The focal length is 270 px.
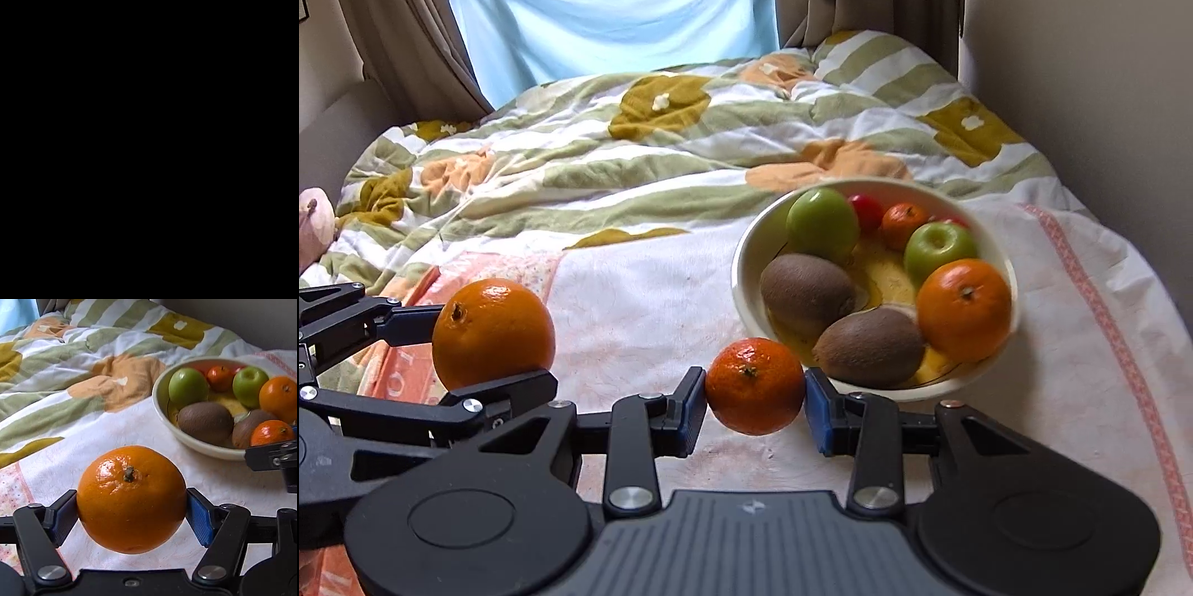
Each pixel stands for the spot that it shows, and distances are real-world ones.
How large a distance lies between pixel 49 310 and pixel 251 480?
4.084 feet

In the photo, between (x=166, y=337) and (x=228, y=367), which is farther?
(x=166, y=337)

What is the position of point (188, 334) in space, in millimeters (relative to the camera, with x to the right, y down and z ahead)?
(142, -385, 874)

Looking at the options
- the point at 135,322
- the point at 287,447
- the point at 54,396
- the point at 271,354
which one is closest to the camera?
the point at 287,447

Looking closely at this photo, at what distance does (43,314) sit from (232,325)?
90.3 cm

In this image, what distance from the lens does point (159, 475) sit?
130mm

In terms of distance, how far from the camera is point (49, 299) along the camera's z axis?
3.601 ft

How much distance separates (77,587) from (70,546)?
20.3 centimetres

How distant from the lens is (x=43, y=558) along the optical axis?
6.7 cm

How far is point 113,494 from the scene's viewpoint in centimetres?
12.3

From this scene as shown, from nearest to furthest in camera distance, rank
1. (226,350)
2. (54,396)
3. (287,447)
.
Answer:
(287,447) < (54,396) < (226,350)

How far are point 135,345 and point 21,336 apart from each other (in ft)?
1.798

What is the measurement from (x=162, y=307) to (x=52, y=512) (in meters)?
1.090

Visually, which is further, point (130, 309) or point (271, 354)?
point (130, 309)

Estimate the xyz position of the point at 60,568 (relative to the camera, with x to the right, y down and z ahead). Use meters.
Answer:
(-0.022, 0.032, 0.063)

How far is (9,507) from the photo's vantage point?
0.271m

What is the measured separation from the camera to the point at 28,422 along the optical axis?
61.3 centimetres

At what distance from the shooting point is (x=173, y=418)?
35.0cm

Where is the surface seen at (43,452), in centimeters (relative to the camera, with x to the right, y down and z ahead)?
(-13.7, 0.7, 33.6)

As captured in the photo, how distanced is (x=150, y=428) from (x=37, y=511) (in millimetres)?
253

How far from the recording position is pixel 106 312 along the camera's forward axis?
1.008 m

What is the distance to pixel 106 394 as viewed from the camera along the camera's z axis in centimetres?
67.4

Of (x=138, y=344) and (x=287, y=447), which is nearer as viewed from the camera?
(x=287, y=447)
